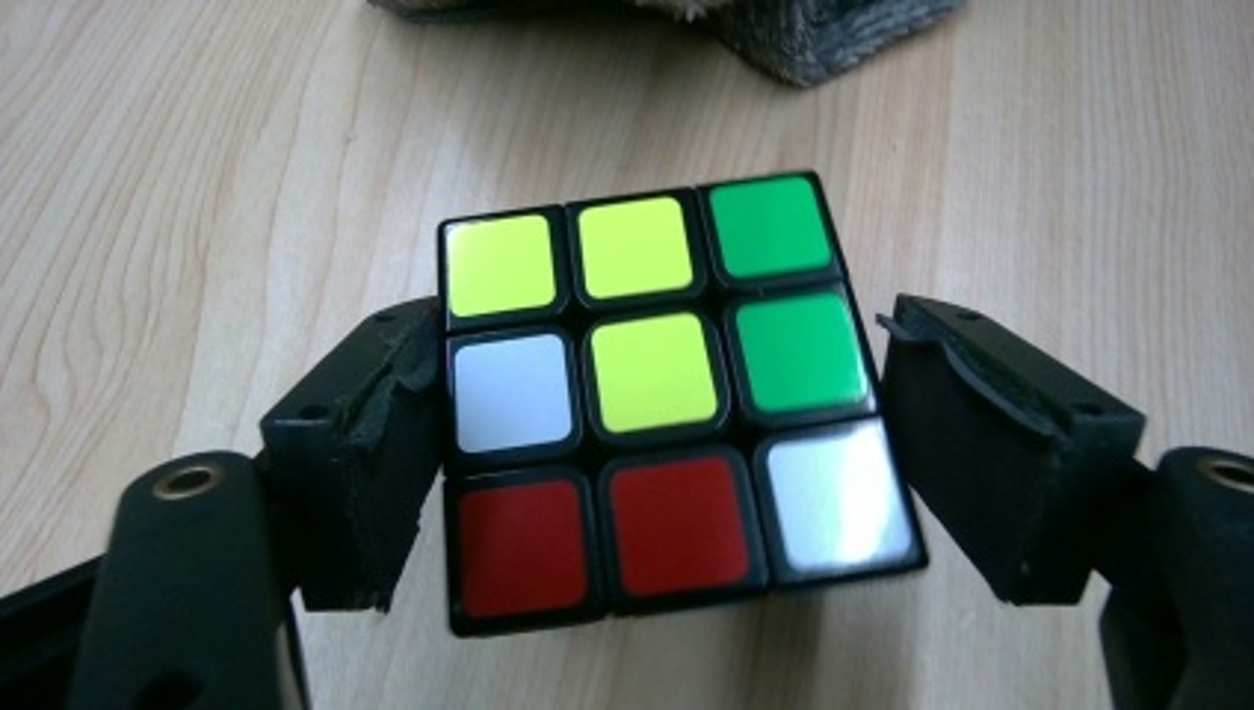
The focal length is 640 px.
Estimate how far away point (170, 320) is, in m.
0.154
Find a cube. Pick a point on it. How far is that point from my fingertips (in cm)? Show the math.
Where the fingertips would meet: pixel (684, 366), depth ≈ 11.2 cm
Cube: pixel (675, 400), depth ≈ 8.6 cm
Forward = object depth − fingertip depth = 8.6 − 11.2 = -2.6 cm
Right of the fingertips ≈ -0.3 cm
Down from the fingertips ≈ 0.4 cm
Total distance = √(forward² + right² + down²) = √((-2.6)² + (-0.3)² + 0.4²) = 2.6 cm
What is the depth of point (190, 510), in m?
0.063
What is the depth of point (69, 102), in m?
0.182
